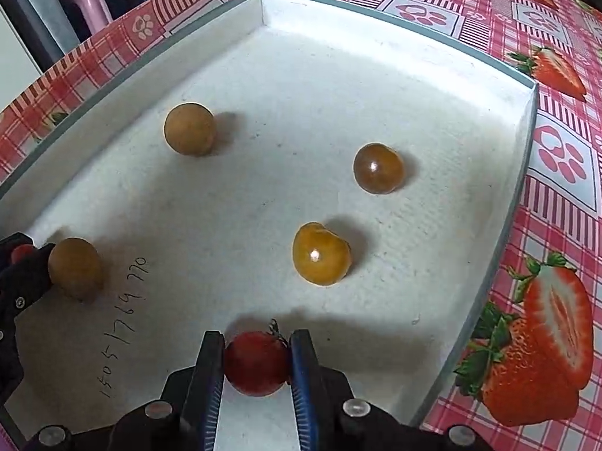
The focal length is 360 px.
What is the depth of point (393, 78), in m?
0.19
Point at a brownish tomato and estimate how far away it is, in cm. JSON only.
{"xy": [378, 168], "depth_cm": 13.9}
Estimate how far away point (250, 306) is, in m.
0.14
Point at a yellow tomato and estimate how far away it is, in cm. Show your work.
Pixel: (321, 254)
Edge pixels: (293, 238), (345, 274)
Span in the image = √((345 − 293)² + (274 − 238)²) = 63 px
Actual span ≈ 2.3 cm
Distance from the camera = focal length × actual span / span in the image = 360 × 2.3 / 63 = 13.1 cm
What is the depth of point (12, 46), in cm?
77.4
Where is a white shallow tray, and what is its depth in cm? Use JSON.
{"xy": [378, 16], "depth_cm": 17.9}
